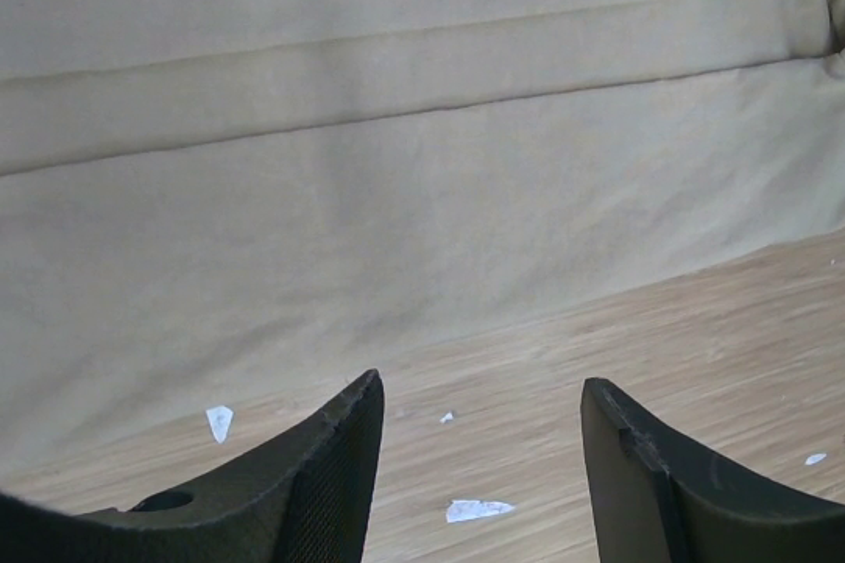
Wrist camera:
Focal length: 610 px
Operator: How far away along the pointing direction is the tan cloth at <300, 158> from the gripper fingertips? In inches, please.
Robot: approx. 3.9 in
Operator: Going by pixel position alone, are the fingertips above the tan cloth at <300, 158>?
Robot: no
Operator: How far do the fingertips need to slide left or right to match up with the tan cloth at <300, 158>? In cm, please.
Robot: 6.7 cm left
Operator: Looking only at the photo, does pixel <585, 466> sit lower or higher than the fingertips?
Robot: lower
